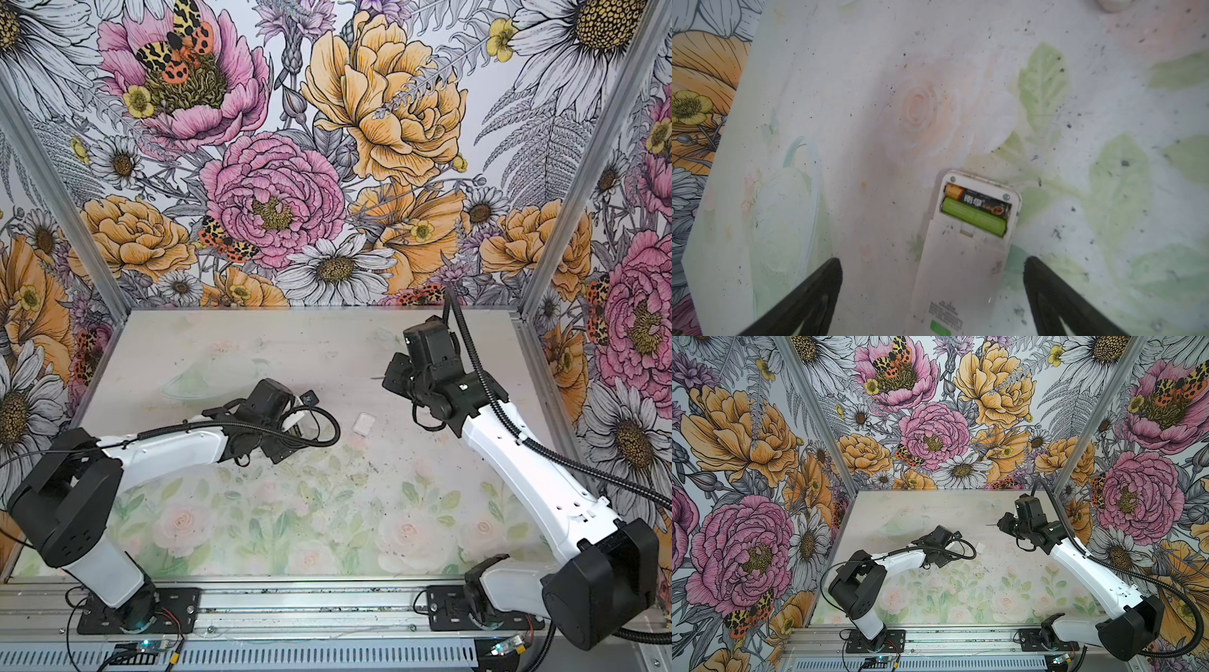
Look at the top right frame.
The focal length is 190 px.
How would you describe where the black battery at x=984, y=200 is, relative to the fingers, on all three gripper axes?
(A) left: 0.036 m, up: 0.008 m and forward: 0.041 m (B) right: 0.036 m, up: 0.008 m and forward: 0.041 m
(B) right: 0.036 m, up: 0.008 m and forward: 0.041 m
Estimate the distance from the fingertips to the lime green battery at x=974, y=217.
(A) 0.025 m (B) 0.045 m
(B) 0.045 m
